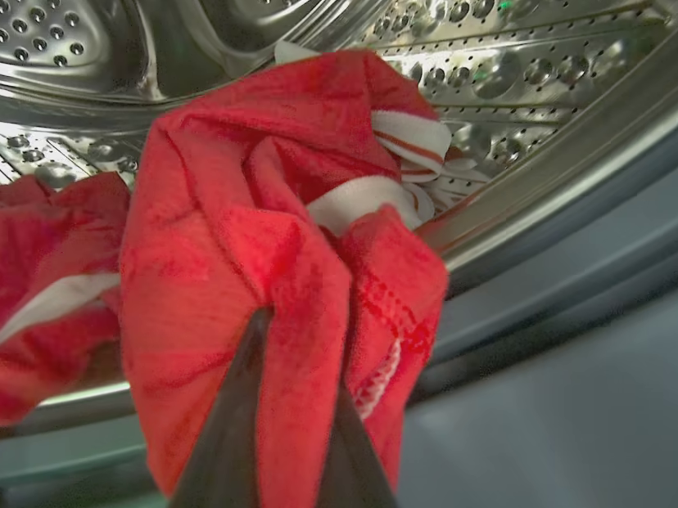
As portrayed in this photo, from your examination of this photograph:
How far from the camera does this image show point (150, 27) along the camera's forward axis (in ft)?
0.91

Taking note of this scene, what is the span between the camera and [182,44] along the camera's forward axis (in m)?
0.29

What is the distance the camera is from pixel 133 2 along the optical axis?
261 millimetres

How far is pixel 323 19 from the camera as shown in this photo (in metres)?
0.30

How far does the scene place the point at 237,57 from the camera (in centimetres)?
31.5

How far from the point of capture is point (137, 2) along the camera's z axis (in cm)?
26.1
